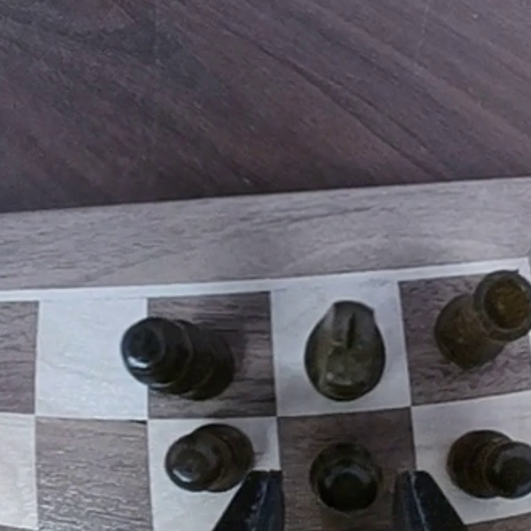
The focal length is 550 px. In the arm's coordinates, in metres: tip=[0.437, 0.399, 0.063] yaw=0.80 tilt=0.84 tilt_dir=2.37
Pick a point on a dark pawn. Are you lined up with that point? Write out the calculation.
Dark pawn: pixel (346, 475)
Spot straight below the gripper: (338, 496)
Offset right in the image ≈ 0.002 m
Offset up in the image ≈ 0.005 m
Image right, in the arm's axes = (cos(yaw), sin(yaw)) = (cos(0.80), sin(0.80)) = (0.697, 0.717)
Image up, in the arm's axes = (-sin(yaw), cos(yaw)) = (-0.717, 0.697)
Move = offset right × image right + offset up × image up = 0.002 × (0.697, 0.717) + 0.005 × (-0.717, 0.697) = (-0.002, 0.005) m
Target = tip + move = (0.437, 0.399) + (-0.002, 0.005) = (0.435, 0.404) m
Length of the move = √((-0.002)² + 0.005²) = 0.005 m
Lined up (within 0.02 m)? 0.005 < 0.02, so yes
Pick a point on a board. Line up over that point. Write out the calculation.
Board: pixel (209, 234)
Spot straight below the gripper: (338, 496)
Offset right in the image ≈ -0.030 m
Offset up in the image ≈ 0.061 m
Image right, in the arm's axes = (cos(yaw), sin(yaw)) = (cos(0.80), sin(0.80)) = (0.697, 0.717)
Image up, in the arm's axes = (-sin(yaw), cos(yaw)) = (-0.717, 0.697)
Move = offset right × image right + offset up × image up = -0.030 × (0.697, 0.717) + 0.061 × (-0.717, 0.697) = (-0.065, 0.021) m
Target = tip + move = (0.437, 0.399) + (-0.065, 0.021) = (0.372, 0.420) m
Length of the move = √((-0.065)² + 0.021²) = 0.068 m
Already lined up (within 0.02 m)? 0.068 ≥ 0.02, so no
